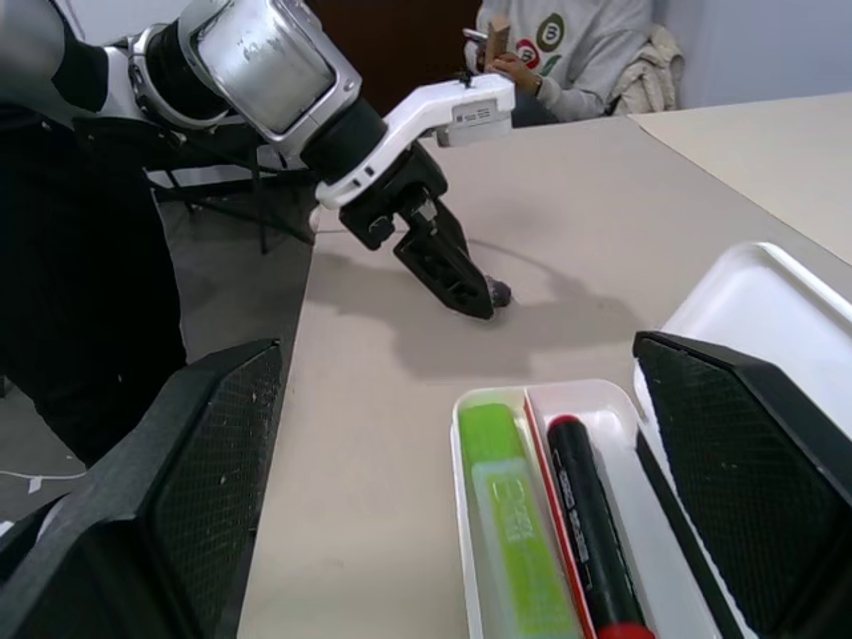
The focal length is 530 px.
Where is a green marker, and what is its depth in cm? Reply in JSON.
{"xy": [537, 609], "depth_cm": 18.2}
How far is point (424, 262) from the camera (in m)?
0.306
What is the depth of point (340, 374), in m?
0.324
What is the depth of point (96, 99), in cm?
29.7
